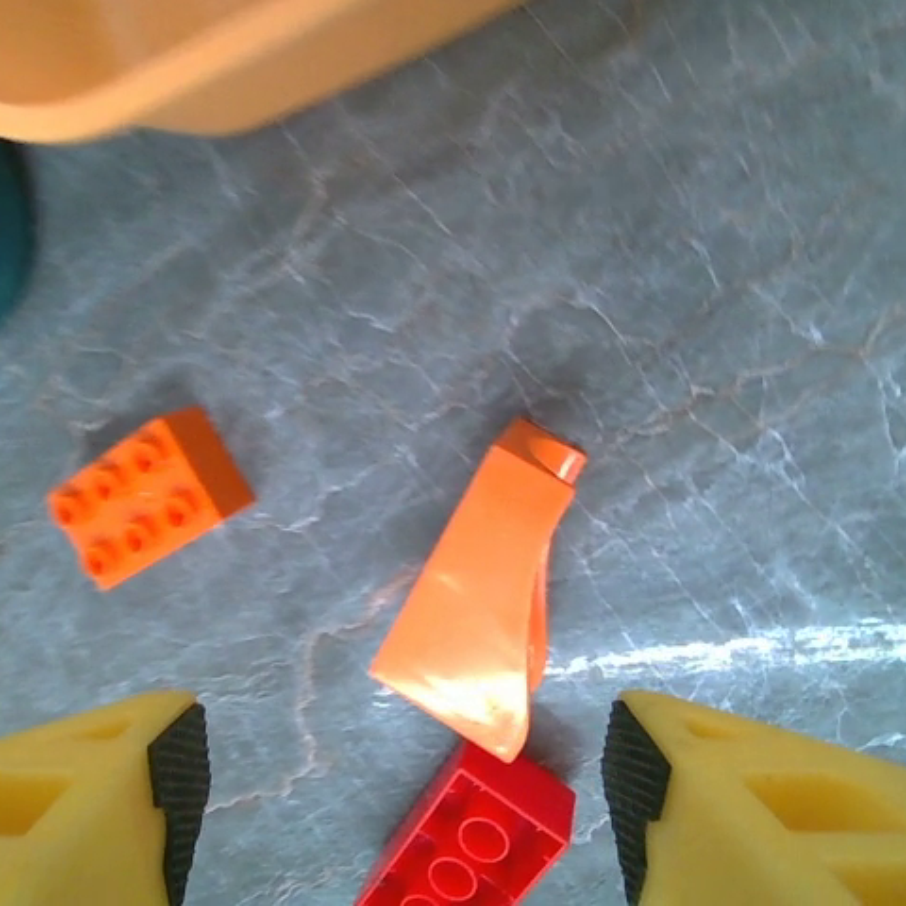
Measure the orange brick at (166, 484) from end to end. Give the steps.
True span ~ 5.1 cm
Edge pixels: (73, 541), (226, 448)
Span in the image = sqrt((226 - 73)**2 + (541 - 448)**2) = 179 px
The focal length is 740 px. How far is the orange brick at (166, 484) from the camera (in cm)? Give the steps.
Distance from the camera = focal length * true span / span in the image = 740 * 5.1 / 179 = 21.1 cm
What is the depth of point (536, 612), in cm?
16.3
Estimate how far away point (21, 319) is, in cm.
22.0
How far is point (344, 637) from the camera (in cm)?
20.8
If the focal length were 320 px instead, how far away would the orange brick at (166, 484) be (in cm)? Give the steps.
Distance from the camera = focal length * true span / span in the image = 320 * 5.1 / 179 = 9.1 cm
